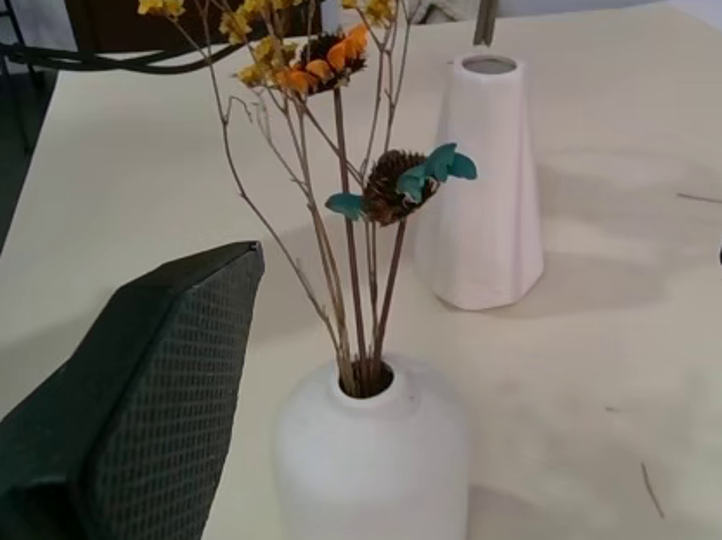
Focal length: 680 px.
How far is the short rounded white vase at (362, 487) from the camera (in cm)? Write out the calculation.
Real size: about 6.7 cm
Opposite edges: (277, 487), (468, 487)
Size in pixels = 468 - 277 = 191 px
Depth = focal length * real size / size in pixels = 680 * 6.7 / 191 = 23.9 cm
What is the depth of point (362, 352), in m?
0.233
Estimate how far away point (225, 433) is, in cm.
8.7
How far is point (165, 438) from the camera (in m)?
0.069
